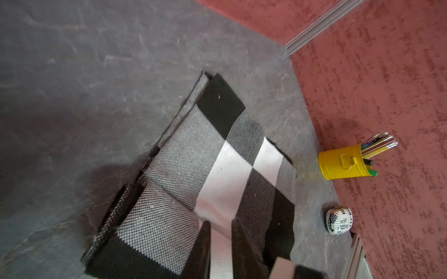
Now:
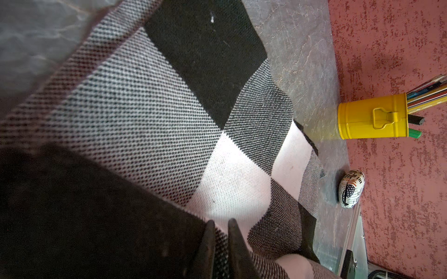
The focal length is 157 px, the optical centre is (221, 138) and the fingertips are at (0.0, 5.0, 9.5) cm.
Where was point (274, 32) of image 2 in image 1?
[259, 112]
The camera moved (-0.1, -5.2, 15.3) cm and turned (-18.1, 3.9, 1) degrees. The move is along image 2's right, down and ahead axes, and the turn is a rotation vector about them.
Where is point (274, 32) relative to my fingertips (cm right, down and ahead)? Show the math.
Same point in image 1: (259, 112)
Lens distortion: small, but non-square pixels can throw off triangulation
Depth by eye ≈ 20.2 cm
Right of the camera ≈ 6.8 cm
Down from the camera ≈ -12.8 cm
Offset = (right, down, depth) − fingertips = (6.8, -12.8, 20.2) − (0.0, 5.0, 9.5) = (6.8, -17.8, 10.7) cm
If I closed now, would that point be between the fingertips? no
